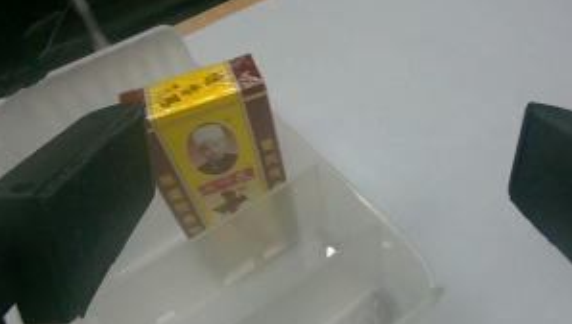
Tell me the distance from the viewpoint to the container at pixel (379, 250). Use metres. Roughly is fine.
0.20

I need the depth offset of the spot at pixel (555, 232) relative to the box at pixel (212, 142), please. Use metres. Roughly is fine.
-0.10

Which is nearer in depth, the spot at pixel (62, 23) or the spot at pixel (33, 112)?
spot at pixel (33, 112)

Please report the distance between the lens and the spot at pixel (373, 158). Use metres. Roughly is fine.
0.30

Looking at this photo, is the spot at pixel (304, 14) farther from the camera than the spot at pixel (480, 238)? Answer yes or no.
Yes

